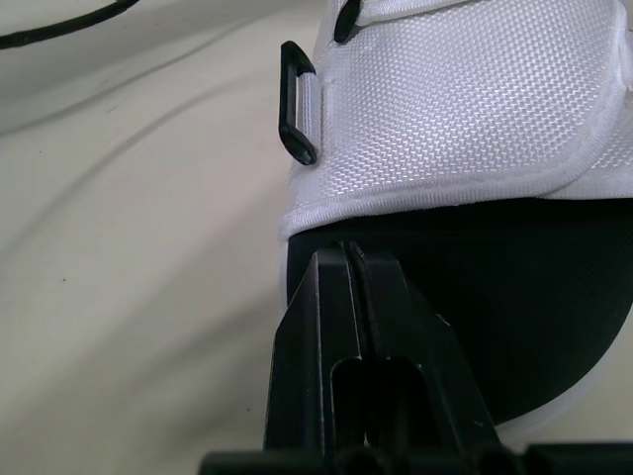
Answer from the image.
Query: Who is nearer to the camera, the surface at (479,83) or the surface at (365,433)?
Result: the surface at (365,433)
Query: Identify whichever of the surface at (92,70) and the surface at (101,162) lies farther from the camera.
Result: the surface at (92,70)
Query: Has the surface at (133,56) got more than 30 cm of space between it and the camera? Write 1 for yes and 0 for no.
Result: 0
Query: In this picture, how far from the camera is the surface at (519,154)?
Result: 8.9 cm
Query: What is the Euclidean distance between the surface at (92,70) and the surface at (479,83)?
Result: 20.7 cm
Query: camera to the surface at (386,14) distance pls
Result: 10.8 cm
